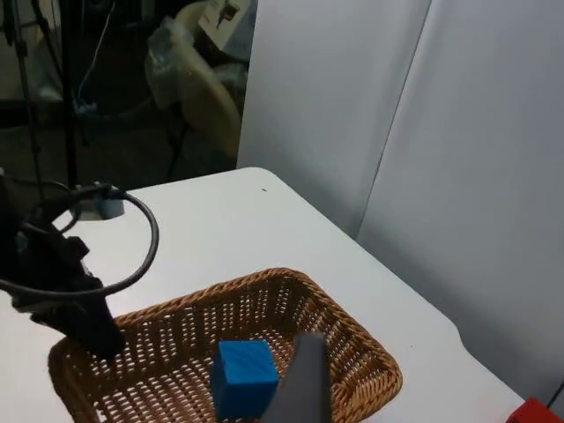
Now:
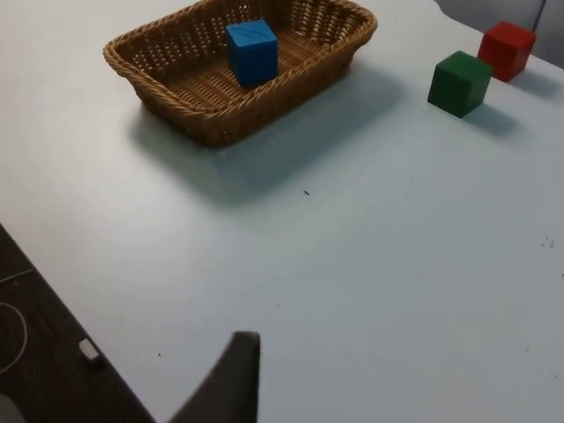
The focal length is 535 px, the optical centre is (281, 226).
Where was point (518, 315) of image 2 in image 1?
out of view
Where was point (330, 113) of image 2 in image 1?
out of view
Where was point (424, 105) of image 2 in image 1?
out of view
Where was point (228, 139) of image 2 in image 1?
out of view
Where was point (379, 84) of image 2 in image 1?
out of view
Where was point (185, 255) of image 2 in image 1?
out of view
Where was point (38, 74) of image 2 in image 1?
out of view
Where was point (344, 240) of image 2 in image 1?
out of view
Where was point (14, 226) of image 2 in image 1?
out of view
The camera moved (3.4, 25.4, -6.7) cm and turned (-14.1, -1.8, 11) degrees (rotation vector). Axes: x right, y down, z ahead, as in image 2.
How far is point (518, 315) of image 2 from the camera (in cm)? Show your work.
Match in image 1: out of view, so can't triangulate
Estimated depth ≈ 45.8 cm
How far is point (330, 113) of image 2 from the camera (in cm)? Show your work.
Match in image 1: out of view, so can't triangulate
Estimated depth ≈ 64.2 cm
